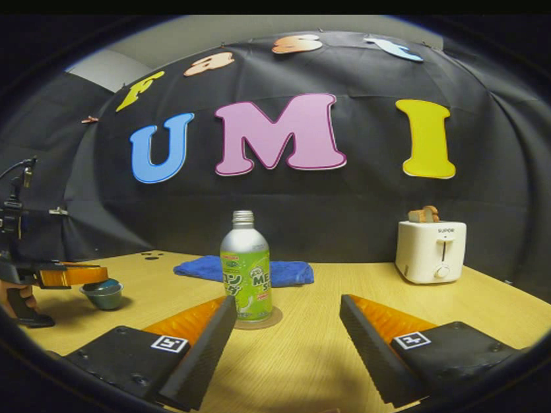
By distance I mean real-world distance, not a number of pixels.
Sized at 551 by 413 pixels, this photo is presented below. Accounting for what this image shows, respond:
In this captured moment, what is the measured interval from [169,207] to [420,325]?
2.406ft

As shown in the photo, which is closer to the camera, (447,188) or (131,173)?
(447,188)

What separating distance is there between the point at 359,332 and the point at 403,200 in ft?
1.64

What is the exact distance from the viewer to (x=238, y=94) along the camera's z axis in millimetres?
568

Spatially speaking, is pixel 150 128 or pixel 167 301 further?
pixel 150 128

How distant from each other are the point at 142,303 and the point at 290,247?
40.3 centimetres

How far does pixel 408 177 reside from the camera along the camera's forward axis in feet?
1.56

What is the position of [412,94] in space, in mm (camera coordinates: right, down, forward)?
(399, -395, 445)

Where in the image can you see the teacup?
(104, 299)

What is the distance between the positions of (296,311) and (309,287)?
106mm

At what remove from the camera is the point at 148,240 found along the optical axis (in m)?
0.66

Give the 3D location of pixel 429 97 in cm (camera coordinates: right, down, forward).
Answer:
(46.0, -39.3, 43.1)

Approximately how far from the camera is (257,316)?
238mm

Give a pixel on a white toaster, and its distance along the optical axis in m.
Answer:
(430, 250), 0.310 m

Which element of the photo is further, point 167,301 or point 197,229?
point 197,229

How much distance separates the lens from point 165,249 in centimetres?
67.3

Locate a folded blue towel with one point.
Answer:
(290, 272)

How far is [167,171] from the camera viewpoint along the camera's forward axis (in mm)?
632

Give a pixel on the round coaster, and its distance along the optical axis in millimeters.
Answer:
(265, 323), 238 millimeters

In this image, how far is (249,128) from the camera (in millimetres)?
561

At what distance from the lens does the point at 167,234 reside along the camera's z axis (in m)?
0.67
